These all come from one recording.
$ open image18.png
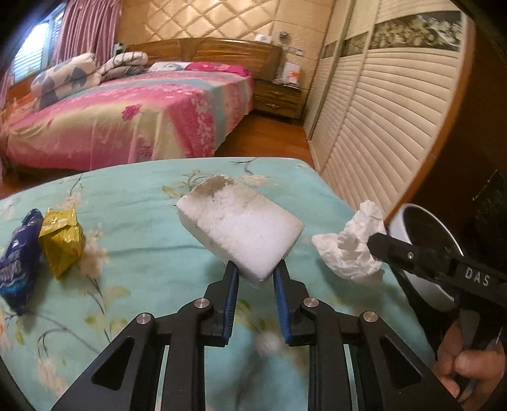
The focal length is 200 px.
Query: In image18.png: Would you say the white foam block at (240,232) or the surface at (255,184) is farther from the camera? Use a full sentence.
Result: Ranking the white foam block at (240,232) and the surface at (255,184) by depth, the farther comes out as the surface at (255,184).
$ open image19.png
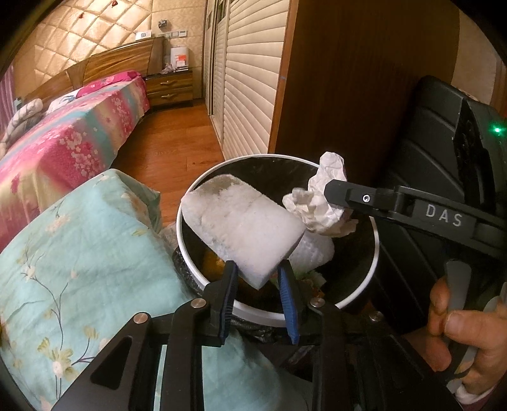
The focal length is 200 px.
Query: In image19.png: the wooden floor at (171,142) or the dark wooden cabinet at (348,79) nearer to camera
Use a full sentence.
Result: Comparing the wooden floor at (171,142) with the dark wooden cabinet at (348,79), the nearer to the camera is the dark wooden cabinet.
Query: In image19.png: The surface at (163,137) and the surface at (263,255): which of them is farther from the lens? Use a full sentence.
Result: For the surface at (163,137) versus the surface at (263,255), the deeper object is the surface at (163,137).
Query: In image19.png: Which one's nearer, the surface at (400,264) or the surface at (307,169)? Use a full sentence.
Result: When the surface at (400,264) and the surface at (307,169) are compared by distance to the camera, the closer is the surface at (307,169).
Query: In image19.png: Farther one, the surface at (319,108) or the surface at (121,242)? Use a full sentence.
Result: Between the surface at (121,242) and the surface at (319,108), the one that lies farther from the camera is the surface at (319,108).
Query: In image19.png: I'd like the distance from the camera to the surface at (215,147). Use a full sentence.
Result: The picture puts the surface at (215,147) at a depth of 1.18 m.
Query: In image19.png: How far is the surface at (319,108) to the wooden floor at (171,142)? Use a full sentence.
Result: Measured in 3D, the distance from the surface at (319,108) to the wooden floor at (171,142) is 1.17 m.
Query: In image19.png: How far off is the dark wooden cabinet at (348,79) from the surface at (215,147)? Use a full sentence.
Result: The 3D distance between the surface at (215,147) and the dark wooden cabinet at (348,79) comes to 1.05 m.
